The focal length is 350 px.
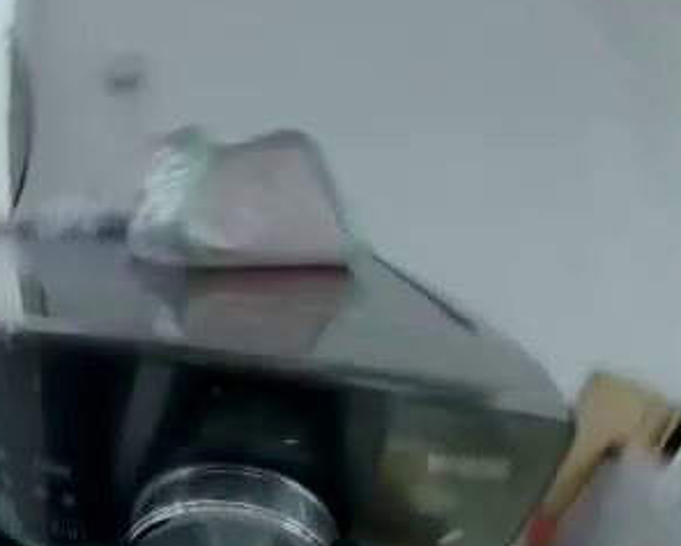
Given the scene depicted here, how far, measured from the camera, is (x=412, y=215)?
3.351 feet

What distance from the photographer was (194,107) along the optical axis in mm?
890

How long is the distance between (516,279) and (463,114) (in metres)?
0.487

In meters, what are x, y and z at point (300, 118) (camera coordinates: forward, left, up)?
(0.936, 0.088, 0.406)

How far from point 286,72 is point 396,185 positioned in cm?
40.6

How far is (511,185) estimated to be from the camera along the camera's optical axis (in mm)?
1042

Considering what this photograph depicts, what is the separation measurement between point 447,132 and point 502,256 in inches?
14.85

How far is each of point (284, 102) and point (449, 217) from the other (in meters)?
0.531

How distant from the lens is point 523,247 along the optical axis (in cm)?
108.1

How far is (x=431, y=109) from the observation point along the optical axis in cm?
97.7

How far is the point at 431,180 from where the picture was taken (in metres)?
1.010

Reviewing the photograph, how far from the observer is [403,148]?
985 mm

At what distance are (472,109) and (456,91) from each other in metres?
0.063

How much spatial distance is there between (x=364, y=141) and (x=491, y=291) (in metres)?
0.556

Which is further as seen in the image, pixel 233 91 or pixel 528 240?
pixel 528 240

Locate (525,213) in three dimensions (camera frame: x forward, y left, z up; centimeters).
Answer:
(106.2, -54.0, 19.0)

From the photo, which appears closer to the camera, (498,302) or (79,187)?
(79,187)

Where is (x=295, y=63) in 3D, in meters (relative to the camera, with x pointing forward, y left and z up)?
(0.910, 0.087, 0.551)

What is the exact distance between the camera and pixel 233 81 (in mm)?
895

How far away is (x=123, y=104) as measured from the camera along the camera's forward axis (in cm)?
85.7
